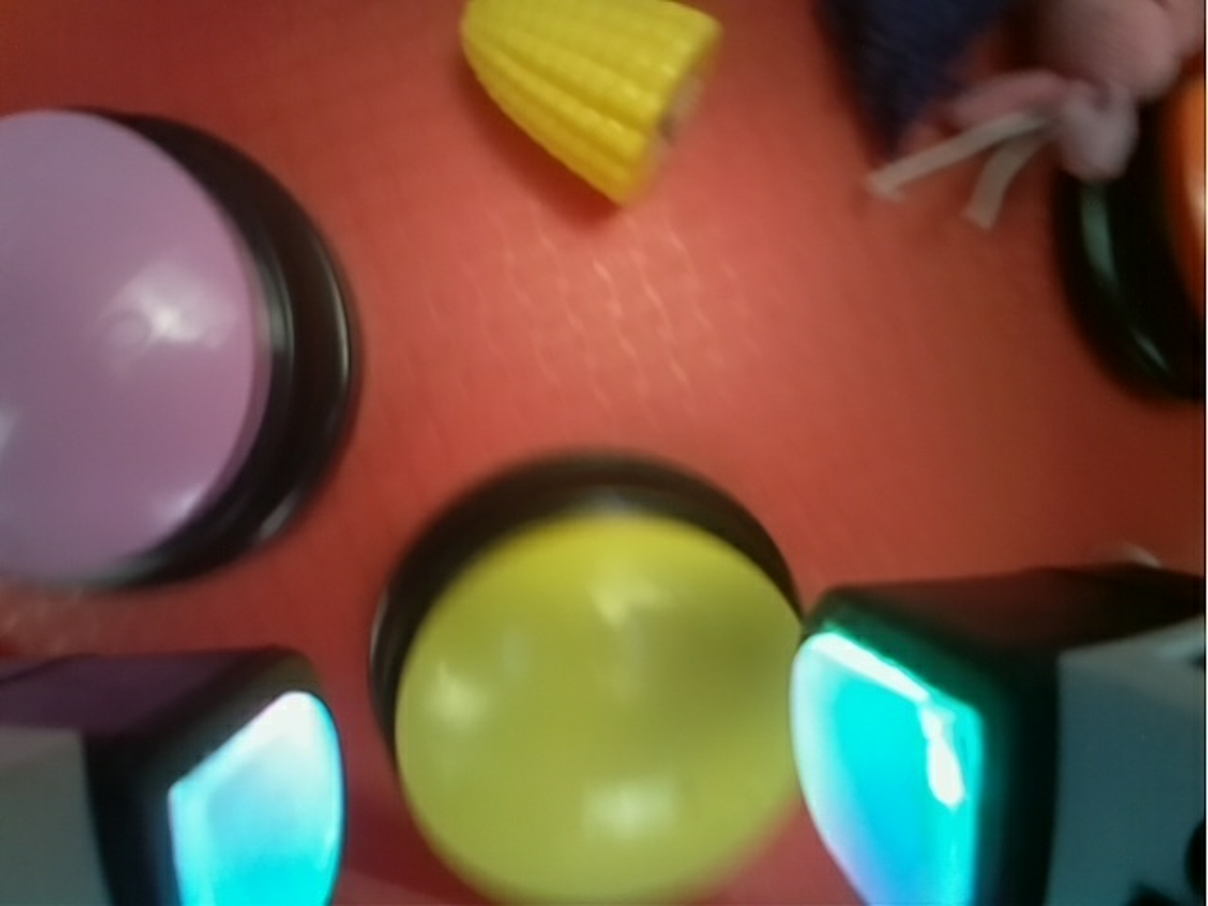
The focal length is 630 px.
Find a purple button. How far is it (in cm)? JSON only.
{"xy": [133, 306], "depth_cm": 8.2}
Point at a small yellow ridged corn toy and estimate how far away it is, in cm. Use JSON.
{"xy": [597, 76], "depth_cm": 9.3}
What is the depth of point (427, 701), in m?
0.10
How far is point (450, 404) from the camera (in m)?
0.12
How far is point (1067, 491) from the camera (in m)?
0.14
